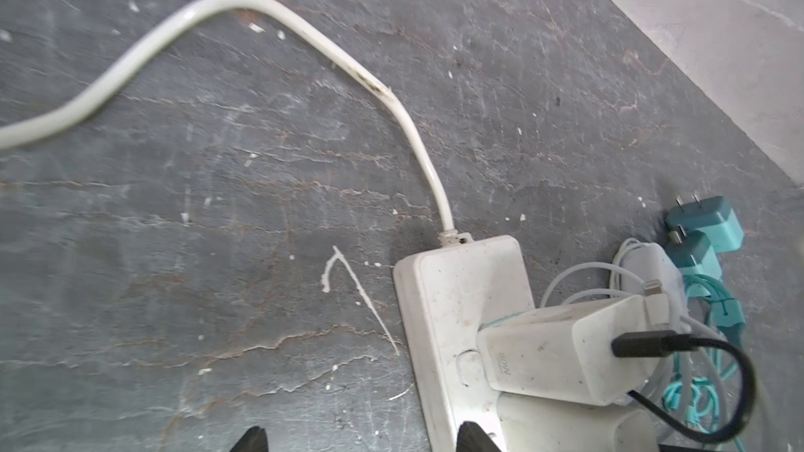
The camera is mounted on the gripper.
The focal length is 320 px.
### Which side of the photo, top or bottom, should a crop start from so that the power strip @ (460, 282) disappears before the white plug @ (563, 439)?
top

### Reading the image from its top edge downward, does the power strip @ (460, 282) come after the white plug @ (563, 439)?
no

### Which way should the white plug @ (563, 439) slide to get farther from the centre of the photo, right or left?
right

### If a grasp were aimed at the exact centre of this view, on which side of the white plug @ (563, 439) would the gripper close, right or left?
left

